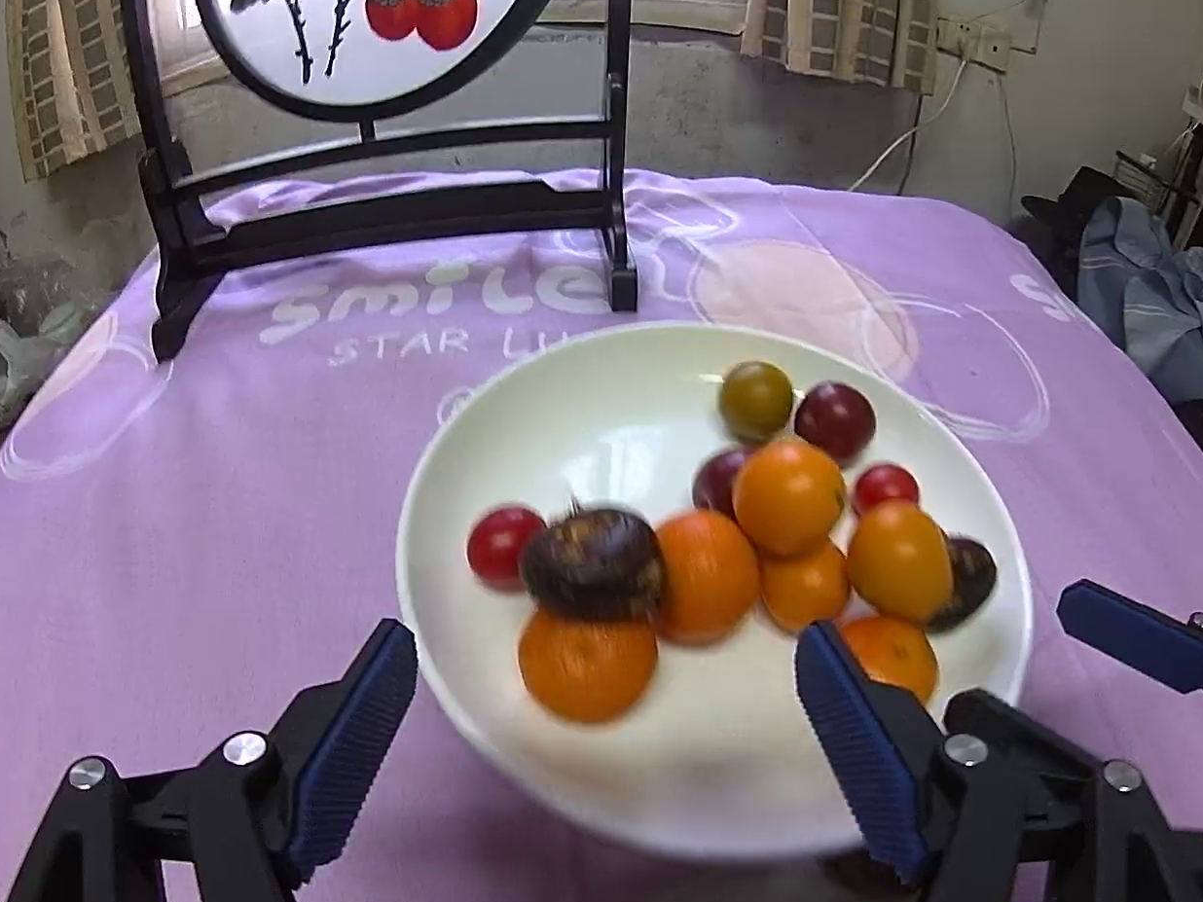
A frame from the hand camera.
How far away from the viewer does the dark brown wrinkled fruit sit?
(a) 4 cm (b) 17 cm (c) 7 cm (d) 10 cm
b

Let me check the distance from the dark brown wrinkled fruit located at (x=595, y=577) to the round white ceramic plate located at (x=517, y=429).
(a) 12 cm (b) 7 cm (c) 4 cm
a

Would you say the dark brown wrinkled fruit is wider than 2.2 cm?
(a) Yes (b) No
a

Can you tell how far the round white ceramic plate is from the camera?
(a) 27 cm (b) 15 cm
a

